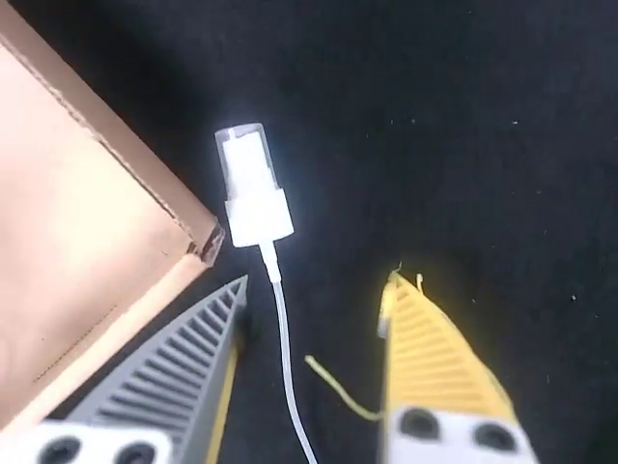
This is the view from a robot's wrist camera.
Operator: how far is pixel column 258, row 436 from pixel column 512, row 391 in real life
Measure in cm.
Robot: 11.5
Operator: Compare the depth of pixel column 511, row 436 and pixel column 258, row 436; which is closer to the camera?
Robot: pixel column 511, row 436
Operator: I need the actual distance from pixel column 511, row 436 to pixel column 272, row 72, not the on-screen one. Measure in cm.
Robot: 14.9
